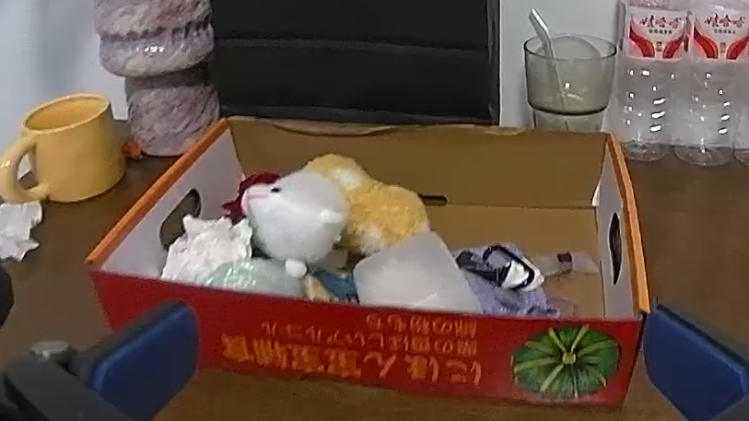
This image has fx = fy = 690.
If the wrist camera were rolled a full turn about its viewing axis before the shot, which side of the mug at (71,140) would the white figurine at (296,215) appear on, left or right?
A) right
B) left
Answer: A
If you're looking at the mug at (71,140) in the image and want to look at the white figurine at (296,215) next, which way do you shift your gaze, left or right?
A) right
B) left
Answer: A
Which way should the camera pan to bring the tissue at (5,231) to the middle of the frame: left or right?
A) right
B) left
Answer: B
